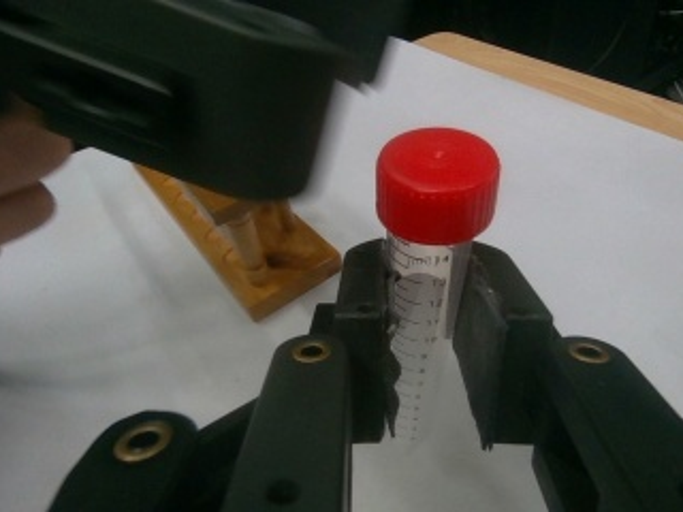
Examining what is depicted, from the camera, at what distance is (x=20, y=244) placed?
0.387 meters

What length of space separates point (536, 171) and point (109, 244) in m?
0.334

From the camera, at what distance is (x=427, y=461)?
210mm

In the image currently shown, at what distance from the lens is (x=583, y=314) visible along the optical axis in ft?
0.825

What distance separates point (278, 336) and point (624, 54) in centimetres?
154.1

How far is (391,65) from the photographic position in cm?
53.6

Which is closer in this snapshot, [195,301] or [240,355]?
[240,355]

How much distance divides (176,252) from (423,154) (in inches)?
12.31

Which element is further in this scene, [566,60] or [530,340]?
[566,60]

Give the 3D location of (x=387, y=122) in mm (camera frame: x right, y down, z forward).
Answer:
(44, -127, 439)

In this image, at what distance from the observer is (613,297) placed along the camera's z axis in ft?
0.839

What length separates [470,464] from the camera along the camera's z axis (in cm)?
20.5

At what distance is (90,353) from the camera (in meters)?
0.293

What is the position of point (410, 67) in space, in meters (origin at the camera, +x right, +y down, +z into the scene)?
(0.080, -0.216, 0.525)

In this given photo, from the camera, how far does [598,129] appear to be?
0.381 m

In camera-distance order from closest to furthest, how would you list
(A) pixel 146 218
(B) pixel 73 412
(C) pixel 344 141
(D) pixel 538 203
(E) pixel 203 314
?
(B) pixel 73 412 < (E) pixel 203 314 < (D) pixel 538 203 < (A) pixel 146 218 < (C) pixel 344 141

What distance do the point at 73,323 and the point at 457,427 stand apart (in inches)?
9.86
